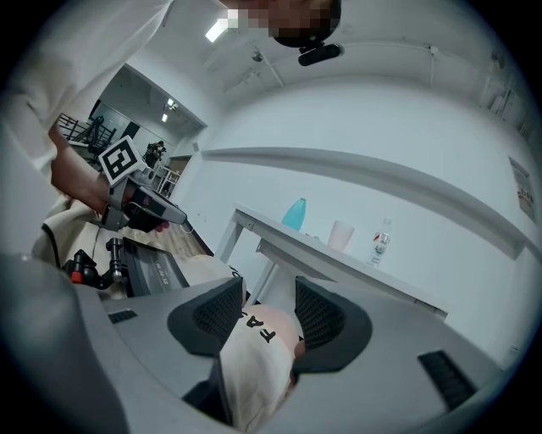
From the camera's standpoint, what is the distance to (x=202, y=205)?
207.5 centimetres

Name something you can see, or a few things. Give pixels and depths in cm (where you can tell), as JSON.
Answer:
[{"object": "pale cup", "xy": [342, 234], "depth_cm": 41.2}, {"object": "white table", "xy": [398, 284]}, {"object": "small clear bottle", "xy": [383, 240]}, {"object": "teal container", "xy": [294, 214], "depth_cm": 50.5}]

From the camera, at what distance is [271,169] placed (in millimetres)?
1469

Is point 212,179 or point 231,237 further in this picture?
point 212,179

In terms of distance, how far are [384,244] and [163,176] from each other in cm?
419.4

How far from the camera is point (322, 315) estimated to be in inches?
2.75

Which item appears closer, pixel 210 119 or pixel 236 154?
pixel 236 154

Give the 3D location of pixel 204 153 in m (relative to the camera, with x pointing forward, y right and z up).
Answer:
(2.735, -1.524, 1.444)

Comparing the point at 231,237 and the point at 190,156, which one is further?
the point at 190,156

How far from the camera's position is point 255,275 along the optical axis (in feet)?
3.738

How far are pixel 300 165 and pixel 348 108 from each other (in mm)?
812

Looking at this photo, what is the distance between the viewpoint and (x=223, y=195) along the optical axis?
1826mm

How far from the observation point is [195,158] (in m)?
2.789

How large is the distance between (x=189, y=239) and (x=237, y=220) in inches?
62.46

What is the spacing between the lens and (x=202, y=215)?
197.7 centimetres

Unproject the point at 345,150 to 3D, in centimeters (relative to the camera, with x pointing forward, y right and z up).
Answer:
(88.3, 61.6, 51.2)

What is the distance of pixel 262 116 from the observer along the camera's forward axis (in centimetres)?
173.9

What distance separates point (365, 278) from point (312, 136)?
4.147 feet
